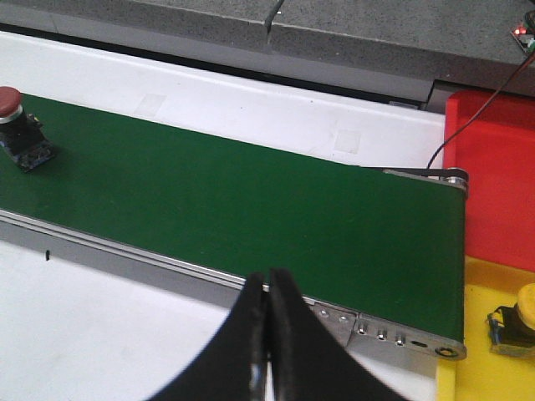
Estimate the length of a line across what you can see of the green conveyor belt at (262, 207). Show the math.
Actual size ≈ 39.5 cm
Edge pixels: (58, 148), (462, 266)
Size in pixels = √((462 − 58)² + (266 − 148)²) = 421 px
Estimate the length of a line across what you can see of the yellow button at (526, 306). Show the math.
Actual size ≈ 3.0 cm
Edge pixels: (526, 285), (526, 325)
Size in pixels = 325 − 285 = 40 px
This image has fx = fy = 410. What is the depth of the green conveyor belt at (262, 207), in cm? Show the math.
Distance from the camera = focal length × actual size / size in pixels = 410 × 39.5 / 421 = 38.5 cm
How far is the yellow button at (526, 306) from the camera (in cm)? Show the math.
Distance from the camera = focal length × actual size / size in pixels = 410 × 3.0 / 40 = 30.8 cm
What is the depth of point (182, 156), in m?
0.415
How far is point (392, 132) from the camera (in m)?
0.537
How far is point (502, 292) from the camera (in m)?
0.394
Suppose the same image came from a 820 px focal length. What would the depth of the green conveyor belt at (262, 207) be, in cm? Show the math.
Distance from the camera = focal length × actual size / size in pixels = 820 × 39.5 / 421 = 76.9 cm
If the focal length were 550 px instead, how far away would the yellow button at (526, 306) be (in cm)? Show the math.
Distance from the camera = focal length × actual size / size in pixels = 550 × 3.0 / 40 = 41.2 cm
